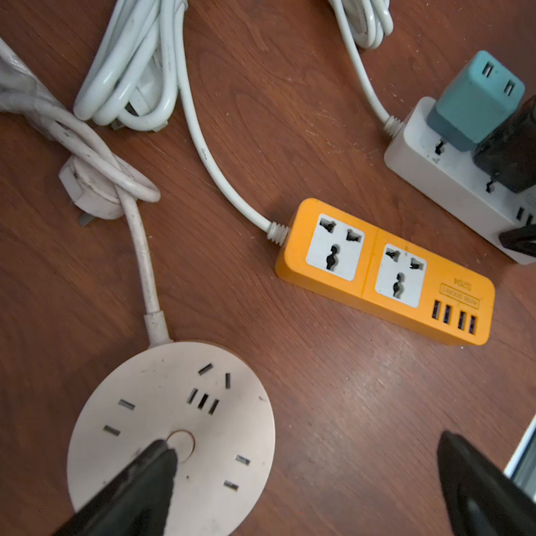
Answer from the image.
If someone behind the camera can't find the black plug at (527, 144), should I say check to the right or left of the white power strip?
right
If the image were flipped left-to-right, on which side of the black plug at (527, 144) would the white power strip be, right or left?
right
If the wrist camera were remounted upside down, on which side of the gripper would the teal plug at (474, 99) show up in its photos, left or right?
left
